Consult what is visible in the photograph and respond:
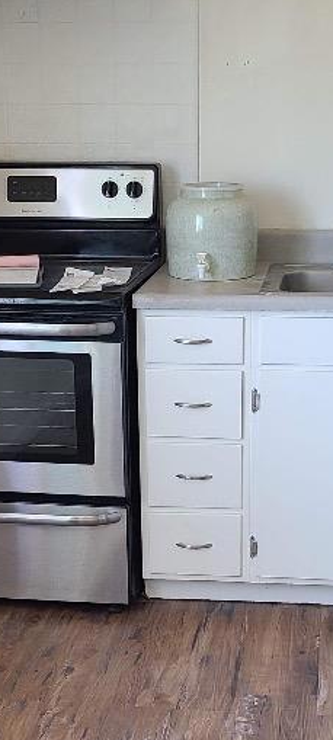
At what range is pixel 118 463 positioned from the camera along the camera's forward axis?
9.95 feet

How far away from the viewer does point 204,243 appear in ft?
10.4

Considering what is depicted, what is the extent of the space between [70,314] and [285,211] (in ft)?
2.80

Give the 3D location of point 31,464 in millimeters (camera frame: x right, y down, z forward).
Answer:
(-349, 245, 3089)

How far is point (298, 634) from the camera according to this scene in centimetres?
300

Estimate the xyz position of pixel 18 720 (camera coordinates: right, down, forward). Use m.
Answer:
(-0.33, 0.78, 2.59)

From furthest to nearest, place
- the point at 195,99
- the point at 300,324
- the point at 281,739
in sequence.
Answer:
the point at 195,99 → the point at 300,324 → the point at 281,739

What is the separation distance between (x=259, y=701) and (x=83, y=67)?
1.87 metres

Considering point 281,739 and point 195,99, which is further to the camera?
point 195,99

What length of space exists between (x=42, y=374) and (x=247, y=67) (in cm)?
108

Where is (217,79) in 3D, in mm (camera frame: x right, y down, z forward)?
(144, -807, 3481)

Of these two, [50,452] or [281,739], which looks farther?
[50,452]

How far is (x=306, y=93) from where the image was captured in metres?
3.45

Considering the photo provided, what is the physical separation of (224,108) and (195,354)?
84cm

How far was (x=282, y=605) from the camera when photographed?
3.19 m

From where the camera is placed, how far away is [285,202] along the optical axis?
3519 mm

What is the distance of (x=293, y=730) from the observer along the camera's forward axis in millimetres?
2531

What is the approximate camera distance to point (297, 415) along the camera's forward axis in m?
3.03

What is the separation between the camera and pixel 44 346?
9.85 ft

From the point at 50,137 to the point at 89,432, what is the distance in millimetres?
997

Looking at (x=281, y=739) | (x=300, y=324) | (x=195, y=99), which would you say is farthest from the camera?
(x=195, y=99)

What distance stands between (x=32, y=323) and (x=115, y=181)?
68 cm

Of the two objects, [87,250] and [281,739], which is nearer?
[281,739]
